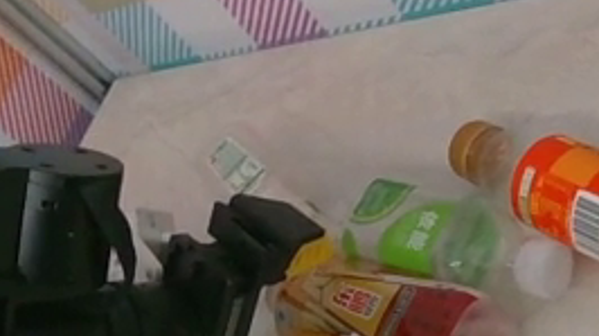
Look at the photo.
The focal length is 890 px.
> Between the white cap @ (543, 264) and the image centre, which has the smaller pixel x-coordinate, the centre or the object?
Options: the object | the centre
the centre
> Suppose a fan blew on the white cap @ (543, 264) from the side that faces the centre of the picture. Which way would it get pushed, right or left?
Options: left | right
right
